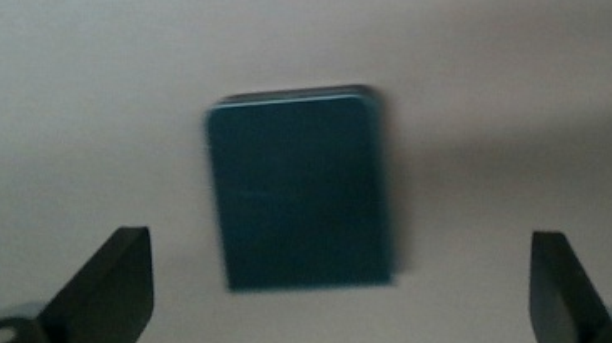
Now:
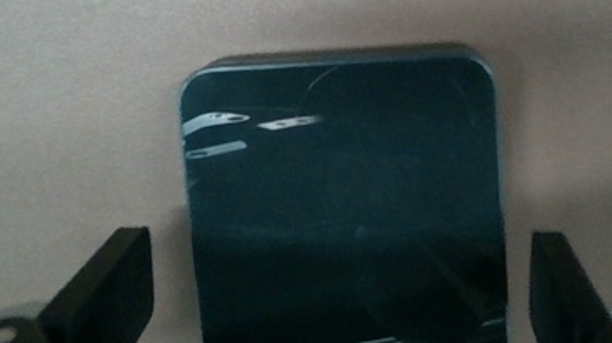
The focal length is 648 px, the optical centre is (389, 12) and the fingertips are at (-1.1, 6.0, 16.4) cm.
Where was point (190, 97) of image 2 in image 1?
[208, 123]
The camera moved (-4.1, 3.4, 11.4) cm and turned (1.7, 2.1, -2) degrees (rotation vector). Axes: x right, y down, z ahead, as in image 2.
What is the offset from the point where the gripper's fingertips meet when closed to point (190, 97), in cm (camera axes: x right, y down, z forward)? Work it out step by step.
Match in image 1: (208, 123)
Lens distortion: too large to triangulate
Depth by eye ≈ 14.8 cm
Right of the camera = (x − centre x) × depth / focal length = (190 − 389) × 14.8 / 648 = -4.5 cm
Down from the camera = (y − centre y) × depth / focal length = (97 − 12) × 14.8 / 648 = 1.9 cm
From the fingertips = (right, down, depth) − fingertips = (-4.5, 1.9, 14.8) − (-1.1, 6.0, 16.4) = (-3.4, -4.1, -1.6) cm
Is that point where the fingertips would close? no
